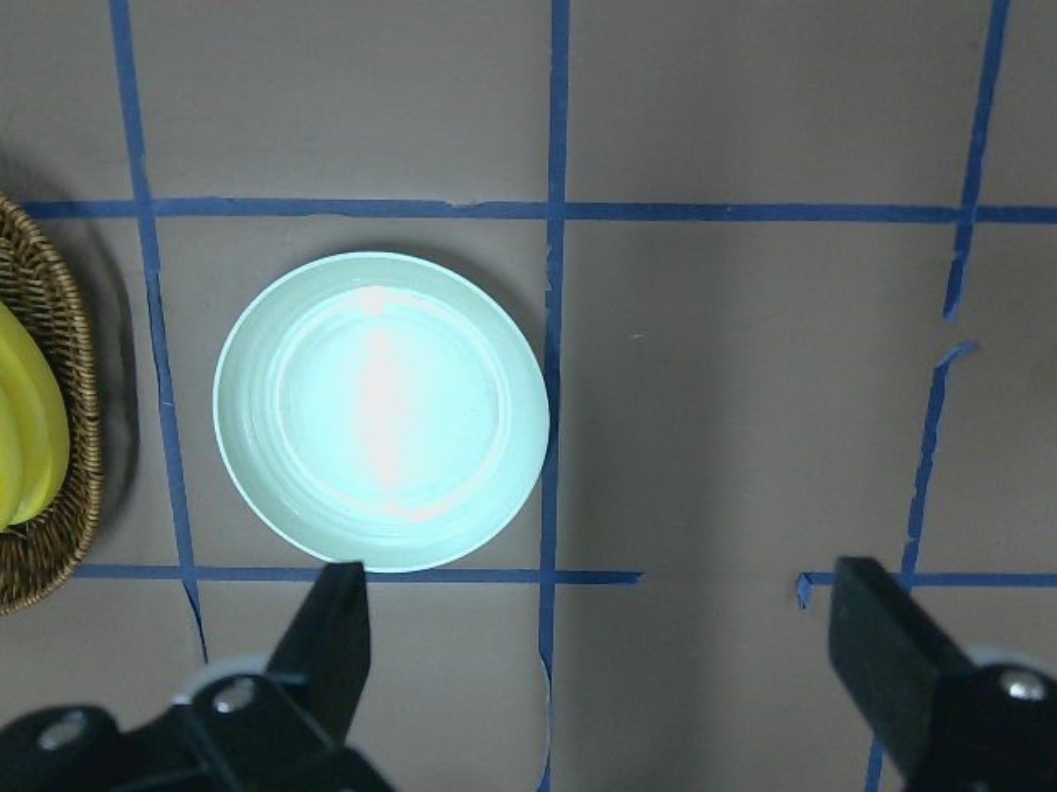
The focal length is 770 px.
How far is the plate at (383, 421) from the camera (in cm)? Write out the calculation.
Physical size: about 19.7 cm
Opposite edges: (216, 375), (546, 446)
Apparent size = sqrt((546 - 216)^2 + (446 - 375)^2) = 338 px
Distance from the camera = focal length * physical size / apparent size = 770 * 19.7 / 338 = 44.9 cm
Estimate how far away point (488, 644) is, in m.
0.53
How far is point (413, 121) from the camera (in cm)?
43.1
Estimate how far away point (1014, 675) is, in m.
0.10
